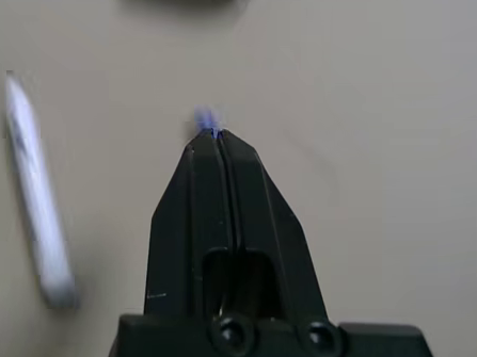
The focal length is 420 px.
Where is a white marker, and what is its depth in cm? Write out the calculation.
Pixel: (50, 252)
Endpoints: (9, 73), (62, 307)
Apparent span = sqrt((62 - 9)^2 + (307 - 73)^2) = 240 px
Actual span: about 12.7 cm
Distance from the camera = focal length * actual span / apparent span = 420 * 12.7 / 240 = 22.2 cm
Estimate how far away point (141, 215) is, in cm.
21.3
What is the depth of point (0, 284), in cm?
21.1
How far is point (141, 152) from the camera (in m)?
0.22
